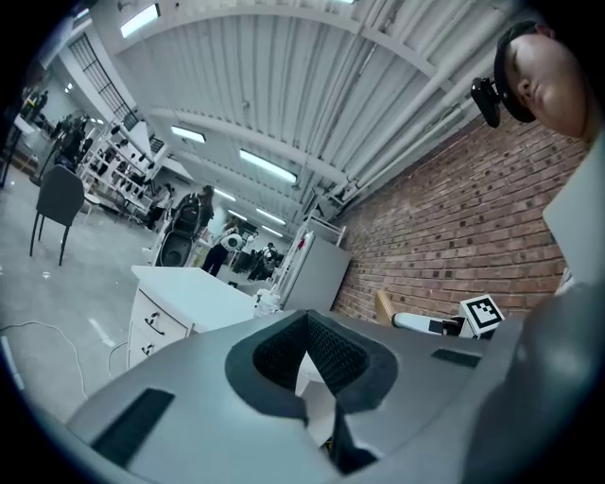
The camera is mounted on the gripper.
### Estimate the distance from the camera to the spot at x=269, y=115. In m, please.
Approx. 1.85m

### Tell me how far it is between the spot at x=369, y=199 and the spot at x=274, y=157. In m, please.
Approx. 2.17m

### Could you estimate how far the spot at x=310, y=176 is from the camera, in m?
Approx. 2.98m

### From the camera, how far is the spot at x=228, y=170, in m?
Approx. 4.03m

